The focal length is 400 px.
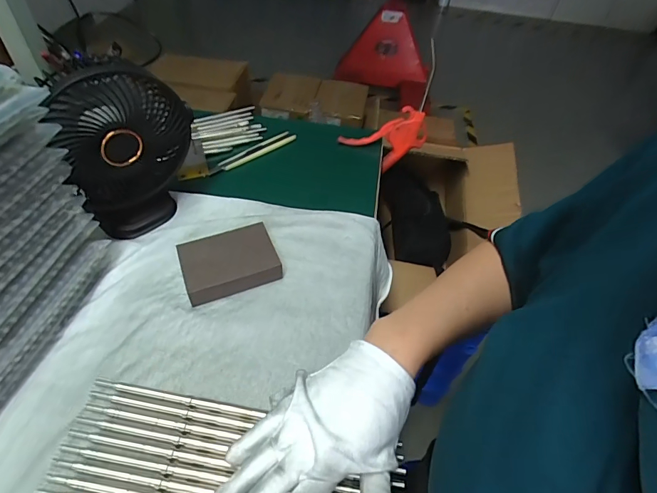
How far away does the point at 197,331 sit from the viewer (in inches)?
15.02

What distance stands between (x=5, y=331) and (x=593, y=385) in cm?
40.8

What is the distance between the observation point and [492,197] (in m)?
0.721

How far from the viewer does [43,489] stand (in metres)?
0.293

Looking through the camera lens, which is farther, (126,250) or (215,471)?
(126,250)

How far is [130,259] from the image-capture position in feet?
1.412

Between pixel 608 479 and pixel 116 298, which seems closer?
pixel 608 479

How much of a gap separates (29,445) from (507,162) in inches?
31.26

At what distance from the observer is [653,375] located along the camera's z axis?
154 millimetres

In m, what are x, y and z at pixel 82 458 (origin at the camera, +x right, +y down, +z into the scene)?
(-0.190, 0.164, 0.306)

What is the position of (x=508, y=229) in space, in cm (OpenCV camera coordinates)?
(16.6, -1.5, 36.6)

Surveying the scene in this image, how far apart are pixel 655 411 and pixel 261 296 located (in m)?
0.328

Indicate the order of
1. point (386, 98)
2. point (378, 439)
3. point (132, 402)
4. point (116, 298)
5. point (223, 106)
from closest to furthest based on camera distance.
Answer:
point (378, 439)
point (132, 402)
point (116, 298)
point (223, 106)
point (386, 98)

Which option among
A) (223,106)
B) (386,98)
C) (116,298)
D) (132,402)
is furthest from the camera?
(386,98)

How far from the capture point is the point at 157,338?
0.377 meters

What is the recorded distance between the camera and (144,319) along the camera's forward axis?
389 mm

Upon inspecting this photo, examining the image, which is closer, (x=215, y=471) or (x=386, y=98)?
(x=215, y=471)

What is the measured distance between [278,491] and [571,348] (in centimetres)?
21.0

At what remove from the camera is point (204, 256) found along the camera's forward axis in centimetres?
41.2

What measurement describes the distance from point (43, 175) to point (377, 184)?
43.9 cm

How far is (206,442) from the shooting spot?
0.313 m

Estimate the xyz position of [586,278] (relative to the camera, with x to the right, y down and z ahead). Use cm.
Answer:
(15.1, 1.8, 23.1)

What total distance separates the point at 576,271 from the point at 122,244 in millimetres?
431
